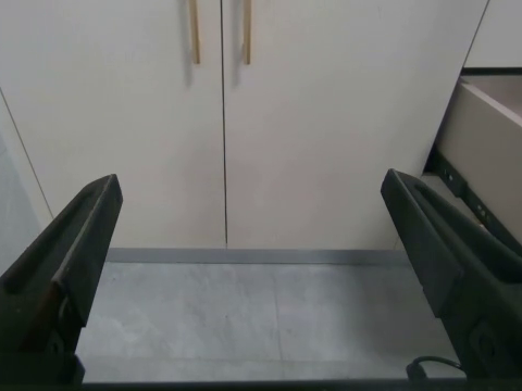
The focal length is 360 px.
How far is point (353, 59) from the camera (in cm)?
58.9
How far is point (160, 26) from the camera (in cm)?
56.4
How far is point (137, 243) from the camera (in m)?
0.887
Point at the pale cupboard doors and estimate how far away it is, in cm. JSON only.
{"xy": [219, 120], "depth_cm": 66.7}
